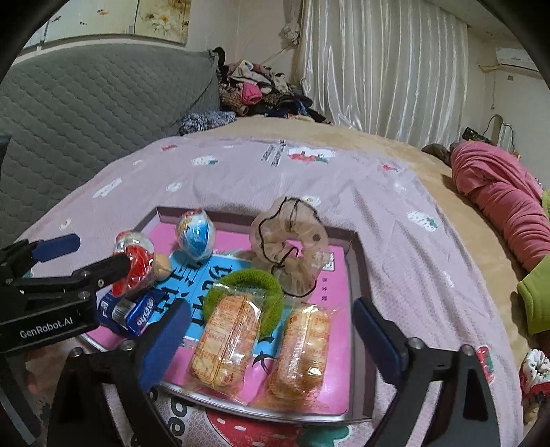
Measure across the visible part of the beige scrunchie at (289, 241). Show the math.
Physical size ≈ 9.2 cm
Edge pixels: (258, 215), (322, 270)
Size in the image = √((322 − 258)² + (270 − 215)²) = 84 px
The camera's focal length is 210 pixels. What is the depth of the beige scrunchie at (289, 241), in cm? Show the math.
Distance = focal length × physical size ÷ size in the image = 210 × 9.2 ÷ 84 = 23.0 cm
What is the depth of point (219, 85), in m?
1.305
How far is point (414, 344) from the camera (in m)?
0.063
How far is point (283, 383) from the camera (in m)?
0.132
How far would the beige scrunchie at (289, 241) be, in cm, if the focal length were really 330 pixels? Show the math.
Distance = focal length × physical size ÷ size in the image = 330 × 9.2 ÷ 84 = 36.1 cm
